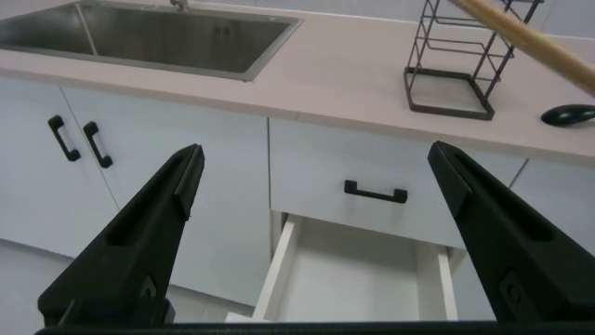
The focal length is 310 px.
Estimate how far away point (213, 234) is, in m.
0.692
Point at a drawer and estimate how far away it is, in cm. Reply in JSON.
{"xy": [351, 274], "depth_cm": 69.6}
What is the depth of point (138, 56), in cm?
93.2
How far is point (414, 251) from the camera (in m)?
0.742
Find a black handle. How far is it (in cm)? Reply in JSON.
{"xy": [397, 198], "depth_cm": 49.1}
